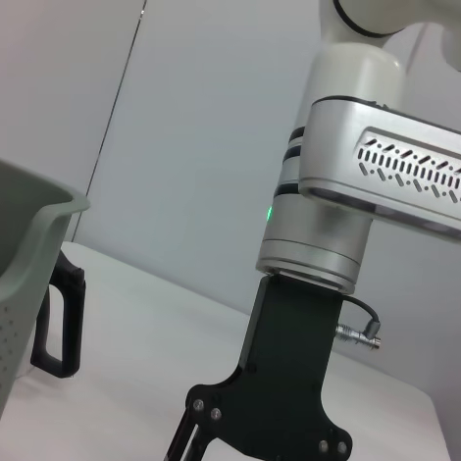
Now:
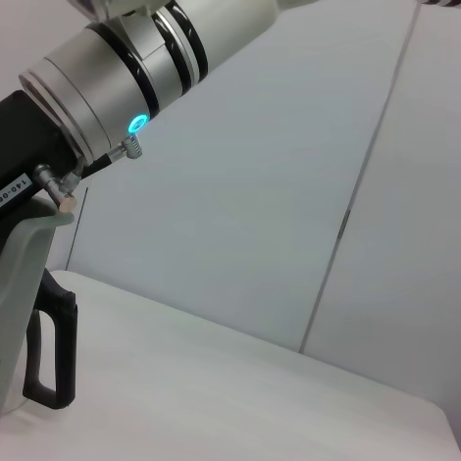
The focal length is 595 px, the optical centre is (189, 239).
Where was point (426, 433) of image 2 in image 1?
[412, 418]
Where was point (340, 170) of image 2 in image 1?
hidden
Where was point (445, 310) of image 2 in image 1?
[440, 301]
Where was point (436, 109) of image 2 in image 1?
[445, 104]
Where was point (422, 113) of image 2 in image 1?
[431, 107]
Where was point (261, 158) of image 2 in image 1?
[269, 143]
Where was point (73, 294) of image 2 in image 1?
[82, 271]
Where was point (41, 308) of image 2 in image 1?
[51, 282]
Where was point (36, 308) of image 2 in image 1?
[49, 284]
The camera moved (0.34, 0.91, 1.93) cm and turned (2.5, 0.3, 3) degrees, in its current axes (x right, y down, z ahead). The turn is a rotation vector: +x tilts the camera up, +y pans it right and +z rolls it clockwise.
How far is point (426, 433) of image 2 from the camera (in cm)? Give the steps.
Same point in image 1: (412, 418)
Lens distortion: small
With the camera's turn undone = (412, 418) rotated by (-2.5, -0.3, -3) degrees = (421, 434)
Shift in x = 421 - 426 = -5 px, too small to triangulate
Depth: about 71.4 cm
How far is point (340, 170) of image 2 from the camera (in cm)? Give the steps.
Same point in image 1: hidden, so can't triangulate
Depth: about 84.6 cm
